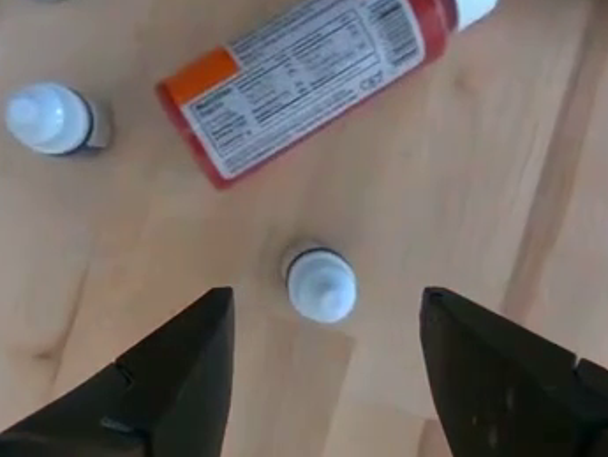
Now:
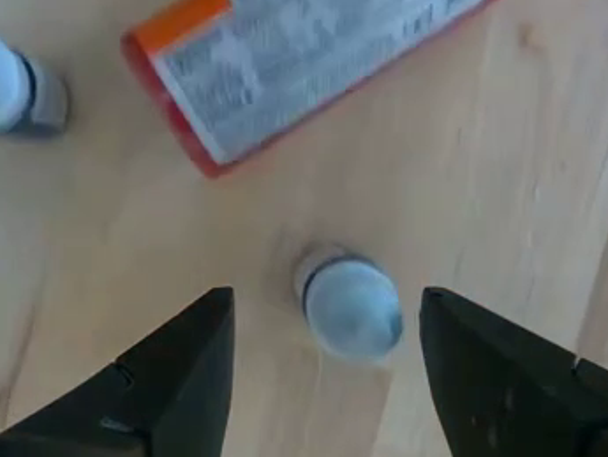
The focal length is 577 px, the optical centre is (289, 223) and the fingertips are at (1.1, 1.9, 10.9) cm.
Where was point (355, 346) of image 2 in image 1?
[325, 314]
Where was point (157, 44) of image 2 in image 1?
[185, 98]
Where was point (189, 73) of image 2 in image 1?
[207, 116]
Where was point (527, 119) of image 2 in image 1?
[461, 145]
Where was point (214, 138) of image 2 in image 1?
[223, 162]
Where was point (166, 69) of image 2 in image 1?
[190, 113]
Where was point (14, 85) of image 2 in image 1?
[80, 122]
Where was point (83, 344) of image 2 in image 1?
[117, 316]
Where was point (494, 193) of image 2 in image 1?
[435, 201]
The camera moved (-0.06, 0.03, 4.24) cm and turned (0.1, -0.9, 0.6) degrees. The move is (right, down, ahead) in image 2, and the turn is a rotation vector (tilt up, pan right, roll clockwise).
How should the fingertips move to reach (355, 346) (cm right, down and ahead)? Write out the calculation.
Same point in image 1: (325, 314)
Lens distortion: small
Corrected for the turn = (325, 314) rotated by (-0.1, 0.9, -0.6) degrees = (335, 315)
Disparity in y = 315 - 346 = -31 px
Pixels from centre = 315 - 223 = 92 px
Depth = (focal length * move down - pixels from centre * move ahead) / disparity = (577 * 0.03 - 92 * 4.24) / (-31) = (17.31 - 390.08) / (-31) = -372.77 / (-31) = 12.0 cm
Right of the camera = (x - centre x) * depth / focal length = (355 - 289) * 12.0 / 577 = 1.4 cm
Down from the camera = (y - centre y) * depth / focal length = (346 - 223) * 12.0 / 577 = 2.6 cm
Offset = (right, down, depth) - fingertips = (1.4, 2.6, 12.0) - (1.1, 1.9, 10.9) = (0.3, 0.7, 1.1) cm
If I closed now, would that point be between the fingertips? maybe
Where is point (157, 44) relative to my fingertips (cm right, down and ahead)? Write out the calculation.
Same point in image 1: (185, 98)
Lens distortion: small
Corrected for the turn = (185, 98) rotated by (-0.1, 0.9, -0.6) degrees = (193, 100)
Disparity in y = 100 - 44 = 56 px
Pixels from centre = 100 - 223 = -123 px
Depth = (focal length * move down - pixels from centre * move ahead) / disparity = (577 * 0.03 - (-123) * 4.24) / 56 = (17.31 - (-521.52)) / 56 = 538.83 / 56 = 9.6 cm
Right of the camera = (x - centre x) * depth / focal length = (157 - 289) * 9.6 / 577 = -2.2 cm
Down from the camera = (y - centre y) * depth / focal length = (44 - 223) * 9.6 / 577 = -3.0 cm
Offset = (right, down, depth) - fingertips = (-2.2, -3.0, 9.6) - (1.1, 1.9, 10.9) = (-3.3, -4.9, -1.3) cm
If I closed now, would that point be between the fingertips? no
